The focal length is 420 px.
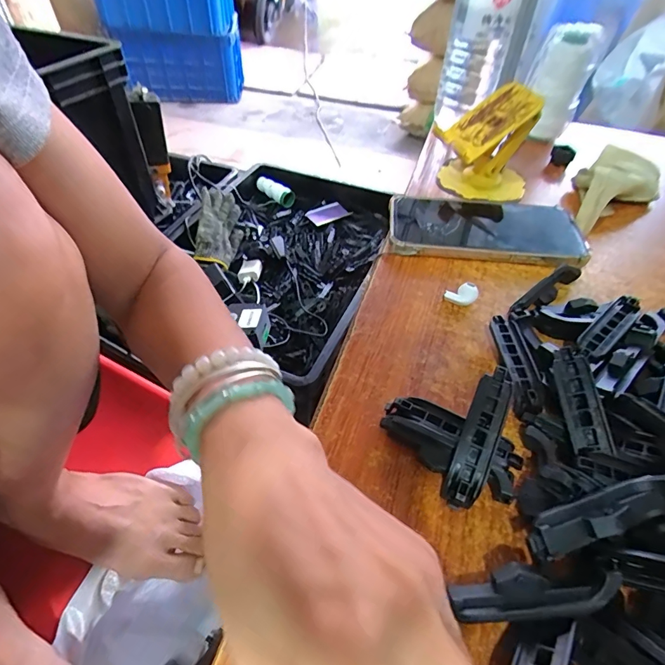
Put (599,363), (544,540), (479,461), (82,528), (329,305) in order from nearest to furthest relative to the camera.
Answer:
(544,540) → (479,461) → (599,363) → (82,528) → (329,305)

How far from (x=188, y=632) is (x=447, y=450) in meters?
0.48

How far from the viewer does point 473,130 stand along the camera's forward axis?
1.375 feet

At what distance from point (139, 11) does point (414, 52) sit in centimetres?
127.9

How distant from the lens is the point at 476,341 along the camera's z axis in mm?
301

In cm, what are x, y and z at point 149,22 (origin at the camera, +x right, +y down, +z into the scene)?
(-85.7, -145.1, 196.3)

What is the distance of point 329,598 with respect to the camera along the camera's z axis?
11.2 cm

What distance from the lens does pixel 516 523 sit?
0.22 metres

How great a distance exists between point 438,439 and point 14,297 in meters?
0.20

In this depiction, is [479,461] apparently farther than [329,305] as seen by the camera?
No

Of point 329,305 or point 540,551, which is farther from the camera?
point 329,305

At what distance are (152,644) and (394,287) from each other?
0.44 meters

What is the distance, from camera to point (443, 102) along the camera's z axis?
52.9 cm

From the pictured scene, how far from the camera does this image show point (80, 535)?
355mm

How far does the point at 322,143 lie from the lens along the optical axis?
6.155 feet

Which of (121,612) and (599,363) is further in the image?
(121,612)

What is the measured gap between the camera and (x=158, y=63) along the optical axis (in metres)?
2.04

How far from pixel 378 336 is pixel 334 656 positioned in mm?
213

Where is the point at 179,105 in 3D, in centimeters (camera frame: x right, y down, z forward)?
(-78.4, -116.9, 215.6)

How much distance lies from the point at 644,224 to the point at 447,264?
0.23 m

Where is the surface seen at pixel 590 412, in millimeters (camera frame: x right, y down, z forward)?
(141, 44, 229)

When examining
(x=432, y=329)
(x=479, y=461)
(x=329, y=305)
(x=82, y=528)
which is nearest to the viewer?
(x=479, y=461)

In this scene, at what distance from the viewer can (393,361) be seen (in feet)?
0.94
